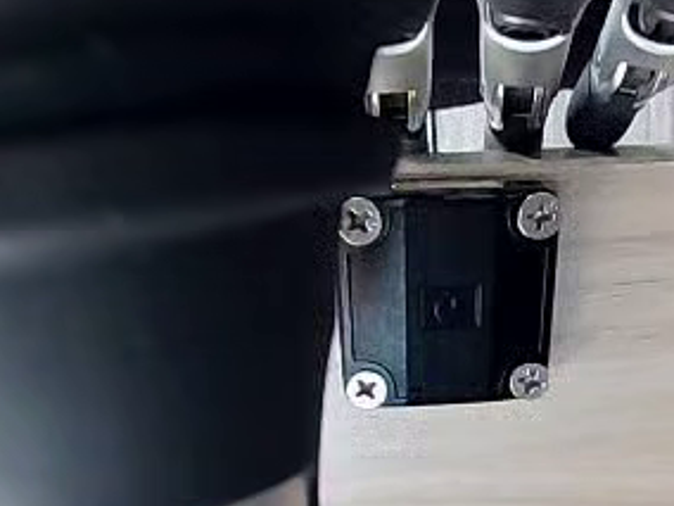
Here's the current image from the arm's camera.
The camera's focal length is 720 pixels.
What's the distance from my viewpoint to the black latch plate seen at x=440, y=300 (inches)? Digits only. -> 5.8
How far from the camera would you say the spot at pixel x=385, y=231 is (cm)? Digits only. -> 14.6
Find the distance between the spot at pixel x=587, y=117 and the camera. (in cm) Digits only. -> 16.5
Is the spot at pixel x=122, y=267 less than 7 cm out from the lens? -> Yes
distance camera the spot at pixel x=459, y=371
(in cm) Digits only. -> 15.0
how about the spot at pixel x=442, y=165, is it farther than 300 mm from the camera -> No
